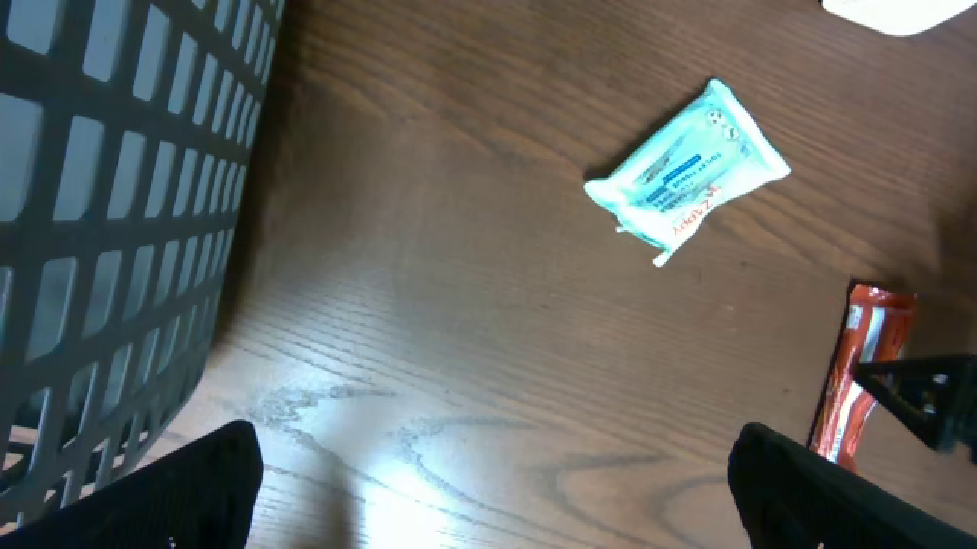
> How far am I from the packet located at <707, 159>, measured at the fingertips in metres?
0.306 m
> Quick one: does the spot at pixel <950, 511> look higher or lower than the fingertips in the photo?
lower
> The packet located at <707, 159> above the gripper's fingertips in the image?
yes
